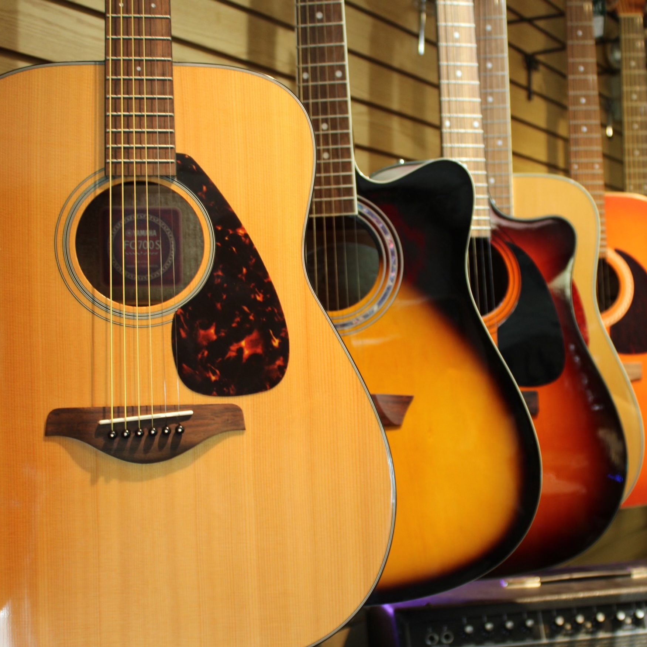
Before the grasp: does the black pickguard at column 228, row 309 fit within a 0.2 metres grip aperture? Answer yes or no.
yes

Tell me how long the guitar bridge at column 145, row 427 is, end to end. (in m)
approximately 0.175 metres

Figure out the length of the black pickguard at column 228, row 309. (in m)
approximately 0.220 metres

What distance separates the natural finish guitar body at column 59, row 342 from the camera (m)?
approximately 0.987 metres

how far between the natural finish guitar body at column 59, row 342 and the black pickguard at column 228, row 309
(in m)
approximately 0.151 metres

